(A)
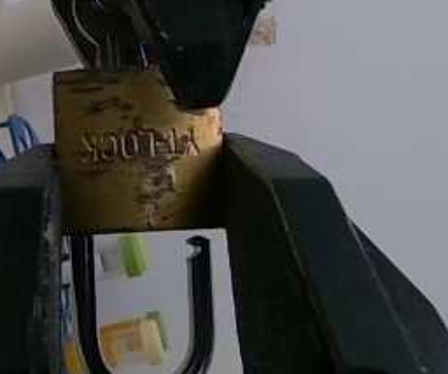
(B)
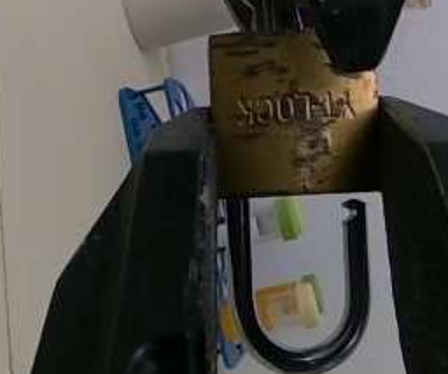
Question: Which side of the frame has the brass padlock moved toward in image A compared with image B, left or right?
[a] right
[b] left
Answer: [b]

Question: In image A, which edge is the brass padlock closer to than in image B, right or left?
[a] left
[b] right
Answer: [a]

